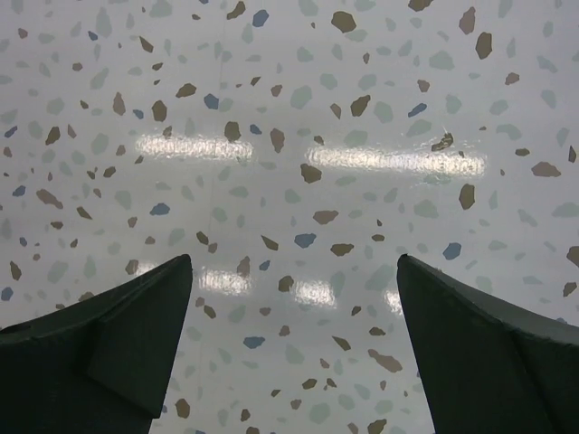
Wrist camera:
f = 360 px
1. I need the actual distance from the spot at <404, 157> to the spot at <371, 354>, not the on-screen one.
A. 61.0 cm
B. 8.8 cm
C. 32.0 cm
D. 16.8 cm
D
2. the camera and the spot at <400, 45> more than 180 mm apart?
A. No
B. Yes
B
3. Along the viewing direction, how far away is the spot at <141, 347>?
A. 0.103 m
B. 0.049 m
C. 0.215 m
A
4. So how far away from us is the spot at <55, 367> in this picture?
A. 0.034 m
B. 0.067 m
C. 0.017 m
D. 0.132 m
B
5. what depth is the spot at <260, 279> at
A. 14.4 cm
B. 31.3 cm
B
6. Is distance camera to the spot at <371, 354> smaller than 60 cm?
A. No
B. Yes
B
